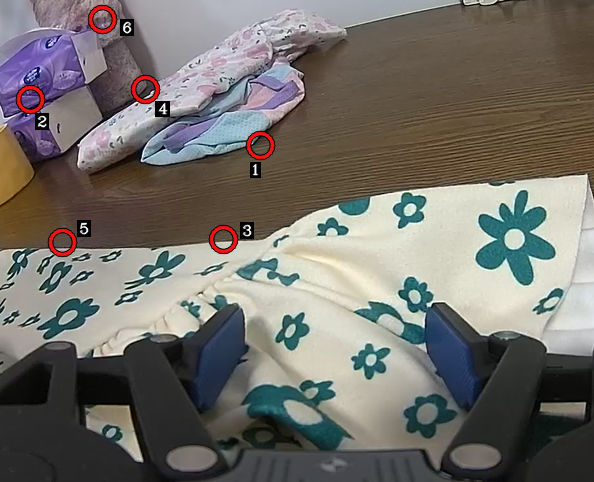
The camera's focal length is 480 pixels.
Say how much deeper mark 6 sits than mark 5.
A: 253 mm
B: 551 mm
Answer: A: 253 mm
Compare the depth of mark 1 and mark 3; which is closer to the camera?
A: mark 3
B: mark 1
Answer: A: mark 3
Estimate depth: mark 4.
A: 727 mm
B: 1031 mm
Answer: A: 727 mm
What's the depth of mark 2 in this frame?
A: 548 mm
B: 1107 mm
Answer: A: 548 mm
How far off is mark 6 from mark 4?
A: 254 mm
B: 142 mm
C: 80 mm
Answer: B: 142 mm
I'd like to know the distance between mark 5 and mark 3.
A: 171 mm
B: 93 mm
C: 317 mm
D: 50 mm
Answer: A: 171 mm
